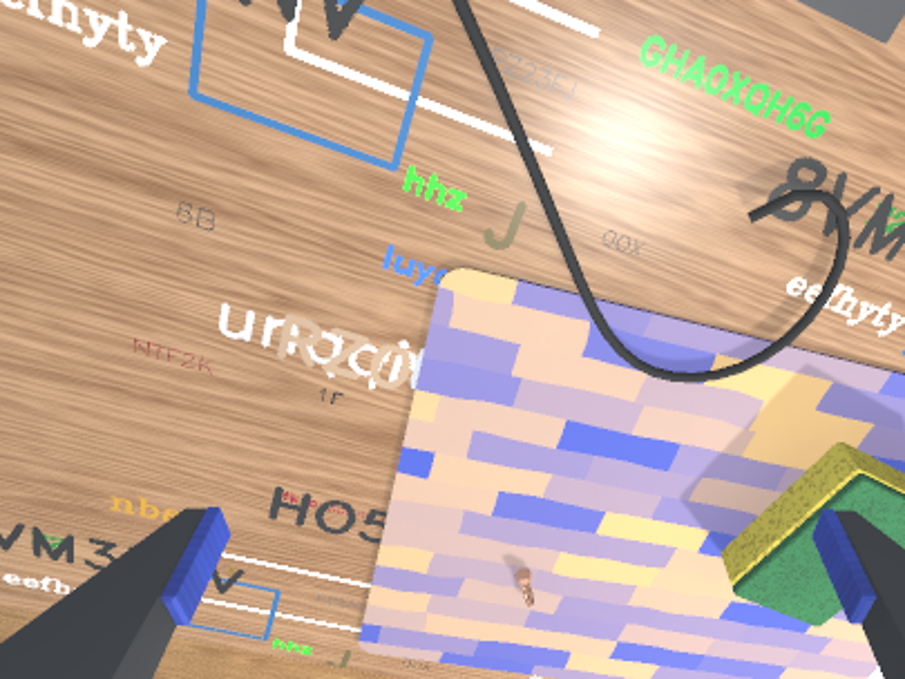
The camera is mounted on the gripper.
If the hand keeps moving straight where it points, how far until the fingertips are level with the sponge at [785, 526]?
6.5 inches

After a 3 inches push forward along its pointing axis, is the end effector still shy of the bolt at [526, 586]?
yes

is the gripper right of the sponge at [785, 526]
no

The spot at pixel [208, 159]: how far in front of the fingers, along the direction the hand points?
7.8 inches

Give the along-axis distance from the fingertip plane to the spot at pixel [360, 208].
7.7 inches

